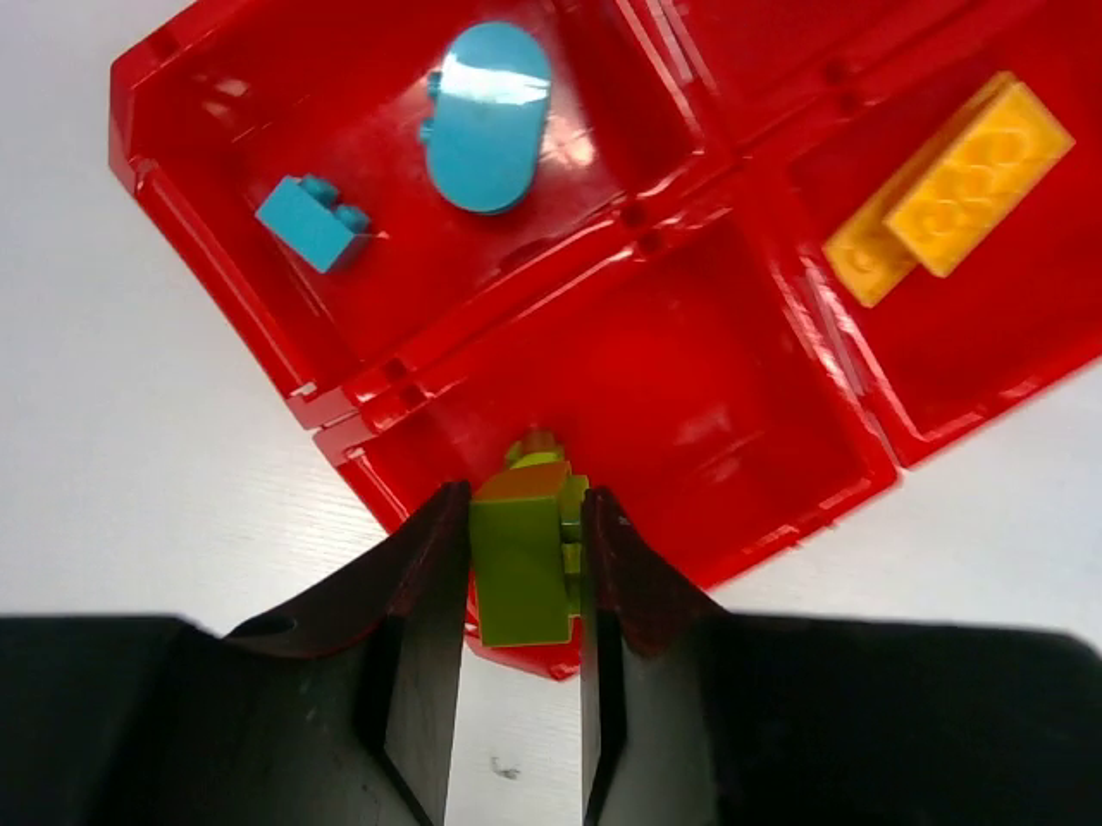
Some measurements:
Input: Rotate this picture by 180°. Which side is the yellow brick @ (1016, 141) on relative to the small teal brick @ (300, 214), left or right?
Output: left
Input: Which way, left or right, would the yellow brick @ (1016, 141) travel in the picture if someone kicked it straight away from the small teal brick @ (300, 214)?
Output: right
